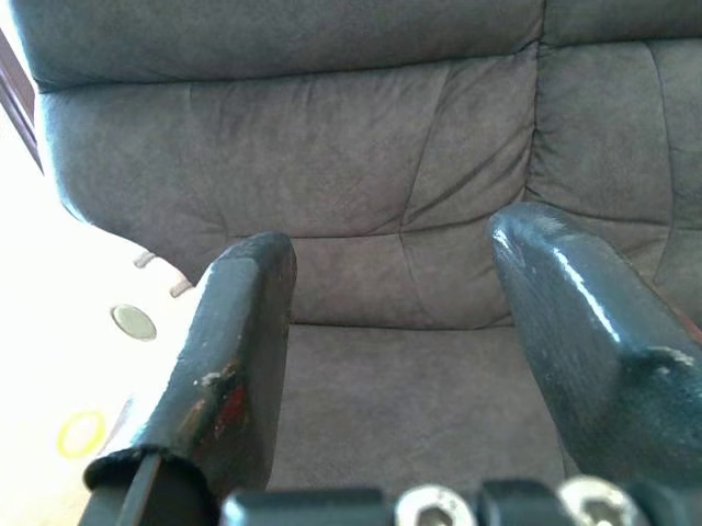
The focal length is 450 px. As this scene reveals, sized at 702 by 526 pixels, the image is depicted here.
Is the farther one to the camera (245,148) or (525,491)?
(245,148)

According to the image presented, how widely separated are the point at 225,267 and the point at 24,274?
1.200 ft

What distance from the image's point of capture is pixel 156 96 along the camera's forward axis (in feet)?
1.84

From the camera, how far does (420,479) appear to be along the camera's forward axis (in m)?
0.39

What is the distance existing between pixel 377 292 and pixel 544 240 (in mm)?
476

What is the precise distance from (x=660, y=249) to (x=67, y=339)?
0.57 m

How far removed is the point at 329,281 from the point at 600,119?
34.9 cm

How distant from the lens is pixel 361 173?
1.704 ft

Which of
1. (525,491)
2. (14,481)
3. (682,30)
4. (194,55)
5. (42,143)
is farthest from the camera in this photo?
(42,143)

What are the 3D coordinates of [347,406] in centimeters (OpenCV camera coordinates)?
(-0.6, 15.5, 46.2)

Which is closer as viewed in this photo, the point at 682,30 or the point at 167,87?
the point at 682,30

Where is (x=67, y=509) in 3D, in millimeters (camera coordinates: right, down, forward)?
(-178, 157, 276)

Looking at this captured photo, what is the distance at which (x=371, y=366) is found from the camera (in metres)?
0.51

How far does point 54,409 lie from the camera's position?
29.8 cm

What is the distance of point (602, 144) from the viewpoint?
18.43 inches

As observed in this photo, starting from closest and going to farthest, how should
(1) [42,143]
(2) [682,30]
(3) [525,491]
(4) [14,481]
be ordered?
(3) [525,491], (4) [14,481], (2) [682,30], (1) [42,143]

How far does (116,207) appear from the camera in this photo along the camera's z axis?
1.909ft

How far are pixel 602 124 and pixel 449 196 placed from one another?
0.568ft

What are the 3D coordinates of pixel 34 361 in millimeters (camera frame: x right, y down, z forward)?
(-222, 72, 307)

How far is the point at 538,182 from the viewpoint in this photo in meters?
0.50

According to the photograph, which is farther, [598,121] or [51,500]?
[598,121]

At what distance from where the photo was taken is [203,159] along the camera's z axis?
1.808 feet

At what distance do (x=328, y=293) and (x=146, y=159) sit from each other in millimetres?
288
